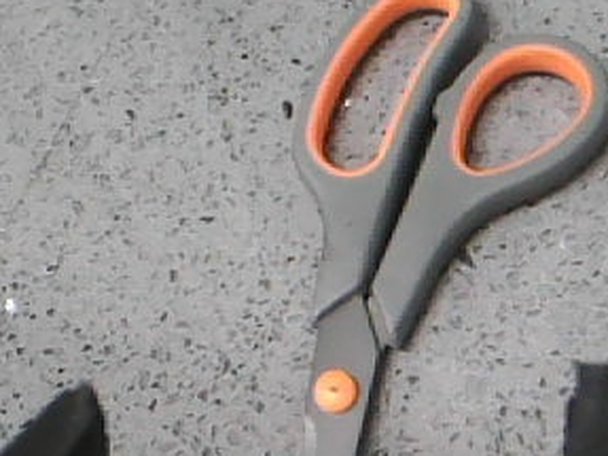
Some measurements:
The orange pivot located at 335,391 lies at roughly 0.237 metres from the camera.
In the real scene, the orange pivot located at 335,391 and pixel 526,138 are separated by 0.084 metres, point to point.
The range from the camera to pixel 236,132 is 0.287 metres.
